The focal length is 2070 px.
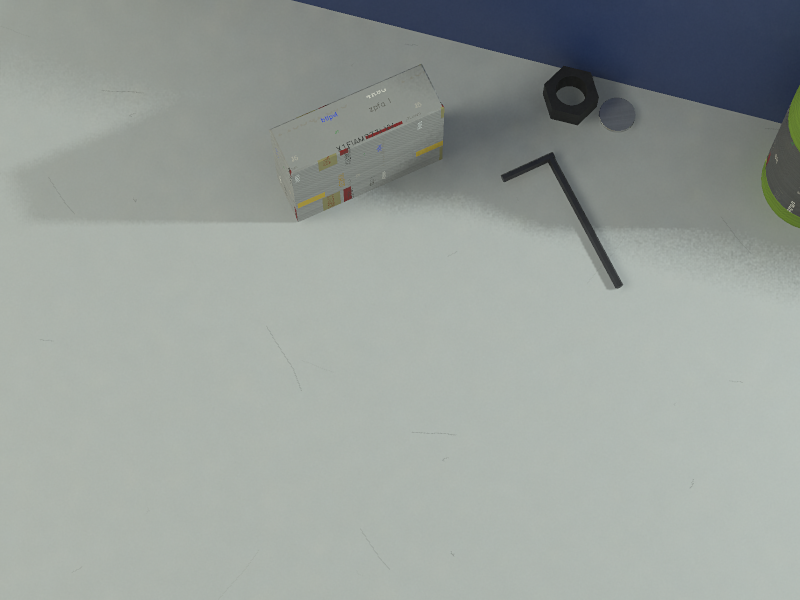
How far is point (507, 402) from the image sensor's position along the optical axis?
1053mm

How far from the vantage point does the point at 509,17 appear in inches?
42.04

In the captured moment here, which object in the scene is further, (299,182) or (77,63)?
(77,63)

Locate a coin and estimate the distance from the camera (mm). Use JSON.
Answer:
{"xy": [617, 115], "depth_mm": 1098}

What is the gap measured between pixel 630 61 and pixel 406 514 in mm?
263

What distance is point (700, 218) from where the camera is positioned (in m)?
1.083

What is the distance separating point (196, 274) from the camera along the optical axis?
3.525 feet

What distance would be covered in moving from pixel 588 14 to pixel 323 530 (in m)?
0.291

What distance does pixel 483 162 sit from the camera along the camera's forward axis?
1093 mm

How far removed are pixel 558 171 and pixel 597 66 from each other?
0.060 meters

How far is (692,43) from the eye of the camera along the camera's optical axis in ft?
3.407

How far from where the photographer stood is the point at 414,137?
3.428 ft

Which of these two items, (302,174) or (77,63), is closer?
(302,174)

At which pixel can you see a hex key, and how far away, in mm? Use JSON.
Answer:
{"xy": [574, 205], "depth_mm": 1081}

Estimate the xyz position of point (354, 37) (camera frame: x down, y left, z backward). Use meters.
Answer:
(-0.141, 0.024, -1.114)

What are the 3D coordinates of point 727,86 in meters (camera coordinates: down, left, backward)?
(-0.111, -0.170, -1.074)

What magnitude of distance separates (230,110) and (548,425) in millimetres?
239

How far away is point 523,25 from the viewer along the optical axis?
42.21 inches
